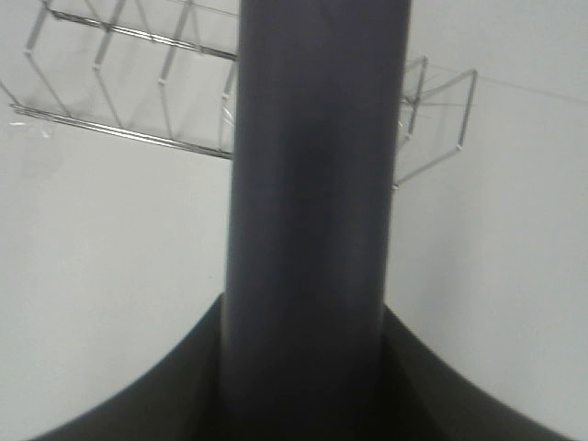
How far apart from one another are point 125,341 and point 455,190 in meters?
0.290

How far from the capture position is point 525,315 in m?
0.391

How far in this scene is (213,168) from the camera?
0.364 meters

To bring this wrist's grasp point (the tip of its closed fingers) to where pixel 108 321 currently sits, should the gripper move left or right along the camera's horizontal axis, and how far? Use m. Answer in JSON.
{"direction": "left", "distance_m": 0.134}

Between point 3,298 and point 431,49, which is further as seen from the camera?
point 431,49

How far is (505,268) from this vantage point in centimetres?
39.4

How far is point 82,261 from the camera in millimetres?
337

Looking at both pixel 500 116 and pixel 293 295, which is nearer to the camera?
pixel 293 295

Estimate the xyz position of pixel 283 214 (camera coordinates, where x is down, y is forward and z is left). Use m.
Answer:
(0.002, 0.085, 0.002)

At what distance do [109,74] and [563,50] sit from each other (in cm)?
40.5

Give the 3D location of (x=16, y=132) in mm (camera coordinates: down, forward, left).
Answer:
(-53, 341, 204)

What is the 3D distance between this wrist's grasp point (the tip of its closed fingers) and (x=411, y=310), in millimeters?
277

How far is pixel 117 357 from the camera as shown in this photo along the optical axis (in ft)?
1.090

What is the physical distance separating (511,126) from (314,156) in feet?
1.267

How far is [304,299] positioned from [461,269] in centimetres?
33.5

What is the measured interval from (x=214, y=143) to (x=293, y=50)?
29.0cm

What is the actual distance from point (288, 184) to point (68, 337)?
30.7cm

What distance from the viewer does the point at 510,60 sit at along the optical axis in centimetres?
42.4

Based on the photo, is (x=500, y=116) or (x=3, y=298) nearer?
(x=3, y=298)

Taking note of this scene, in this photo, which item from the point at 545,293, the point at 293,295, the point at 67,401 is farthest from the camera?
the point at 545,293

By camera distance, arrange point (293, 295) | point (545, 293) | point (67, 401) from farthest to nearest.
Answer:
point (545, 293) > point (67, 401) > point (293, 295)

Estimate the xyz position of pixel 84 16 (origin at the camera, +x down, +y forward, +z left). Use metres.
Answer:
(-0.146, 0.362, 0.164)

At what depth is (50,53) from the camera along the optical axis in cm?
35.3

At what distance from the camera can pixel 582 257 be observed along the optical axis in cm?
40.8

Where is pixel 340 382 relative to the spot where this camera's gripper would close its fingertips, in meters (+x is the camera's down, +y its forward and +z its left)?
(0.002, -0.034, -0.008)

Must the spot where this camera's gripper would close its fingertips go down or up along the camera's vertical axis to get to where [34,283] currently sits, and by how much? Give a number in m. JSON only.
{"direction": "down", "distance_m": 0.025}

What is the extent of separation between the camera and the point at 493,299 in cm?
38.8
